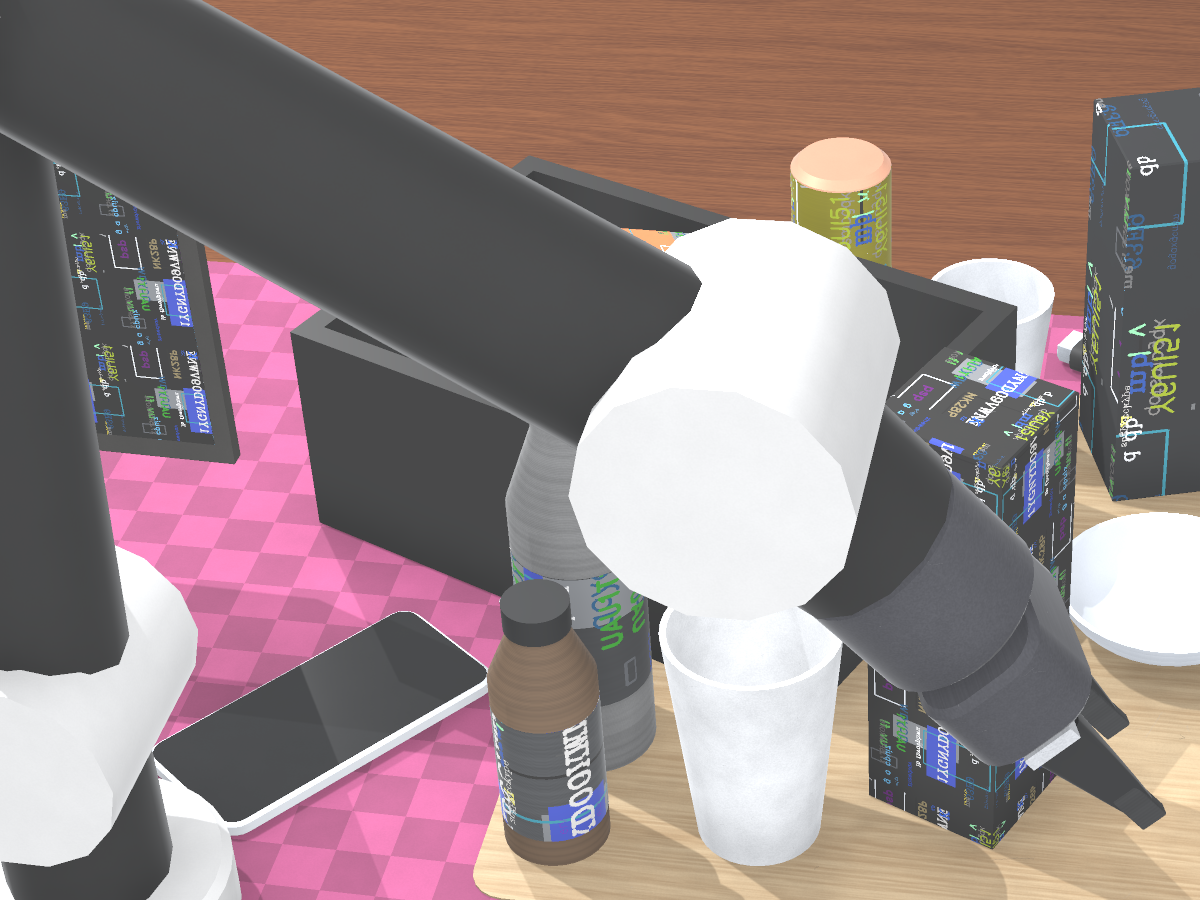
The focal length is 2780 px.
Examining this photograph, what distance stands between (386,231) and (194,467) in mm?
623

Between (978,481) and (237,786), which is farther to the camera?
(237,786)

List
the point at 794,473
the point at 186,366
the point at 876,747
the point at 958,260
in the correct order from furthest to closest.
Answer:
the point at 958,260 > the point at 186,366 > the point at 876,747 > the point at 794,473

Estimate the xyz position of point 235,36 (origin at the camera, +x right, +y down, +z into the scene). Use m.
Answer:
(-0.122, -0.138, 0.929)

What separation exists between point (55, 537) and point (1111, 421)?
0.582 metres

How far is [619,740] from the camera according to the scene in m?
1.282

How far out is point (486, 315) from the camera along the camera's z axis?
908 millimetres

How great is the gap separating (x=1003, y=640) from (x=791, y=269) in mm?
152

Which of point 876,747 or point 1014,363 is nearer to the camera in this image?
point 876,747

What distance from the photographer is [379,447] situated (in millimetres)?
1394

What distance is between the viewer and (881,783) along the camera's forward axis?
1.255 meters

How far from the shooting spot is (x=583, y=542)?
1210mm

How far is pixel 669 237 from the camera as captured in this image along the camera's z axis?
143.4cm

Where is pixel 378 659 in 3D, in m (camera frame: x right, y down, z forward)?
(-0.108, 0.102, 1.354)

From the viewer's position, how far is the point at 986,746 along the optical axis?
97.6 centimetres

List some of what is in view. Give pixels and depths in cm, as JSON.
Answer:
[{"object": "bottle", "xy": [547, 729], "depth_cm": 119.4}]

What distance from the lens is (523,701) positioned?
1.188m

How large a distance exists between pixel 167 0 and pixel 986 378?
1.312 feet
